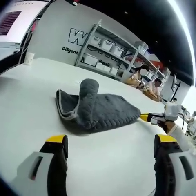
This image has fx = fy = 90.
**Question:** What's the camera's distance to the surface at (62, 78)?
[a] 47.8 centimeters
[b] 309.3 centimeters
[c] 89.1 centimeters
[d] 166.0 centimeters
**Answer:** a

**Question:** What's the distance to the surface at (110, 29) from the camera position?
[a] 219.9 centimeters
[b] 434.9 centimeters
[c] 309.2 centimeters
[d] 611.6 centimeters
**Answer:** a

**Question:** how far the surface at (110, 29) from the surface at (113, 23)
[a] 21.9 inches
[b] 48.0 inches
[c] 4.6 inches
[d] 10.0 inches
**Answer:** d

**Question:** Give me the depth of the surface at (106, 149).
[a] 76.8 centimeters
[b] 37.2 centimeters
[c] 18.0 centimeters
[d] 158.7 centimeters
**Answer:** c

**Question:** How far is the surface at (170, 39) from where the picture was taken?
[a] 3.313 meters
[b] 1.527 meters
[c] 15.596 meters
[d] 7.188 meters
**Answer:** b

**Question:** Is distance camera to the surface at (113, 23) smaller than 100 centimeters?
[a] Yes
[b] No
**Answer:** b

